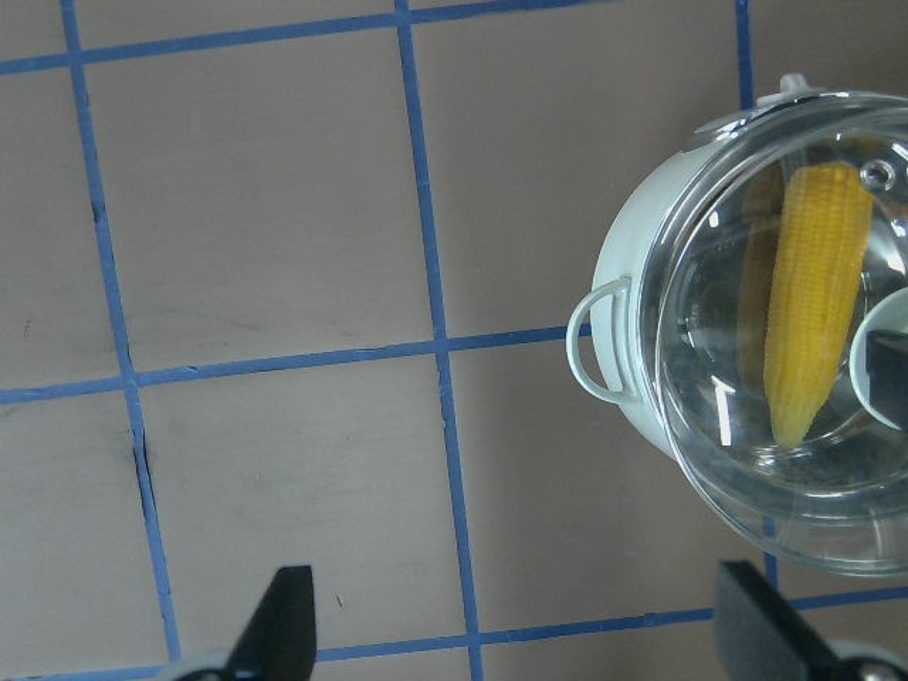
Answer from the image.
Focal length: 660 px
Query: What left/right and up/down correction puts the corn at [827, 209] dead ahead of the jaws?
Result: 20.9 cm right, then 11.2 cm up
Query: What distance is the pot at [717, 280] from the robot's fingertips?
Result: around 34.6 cm
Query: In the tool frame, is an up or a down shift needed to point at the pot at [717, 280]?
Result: up
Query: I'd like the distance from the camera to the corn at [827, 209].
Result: around 39.3 cm
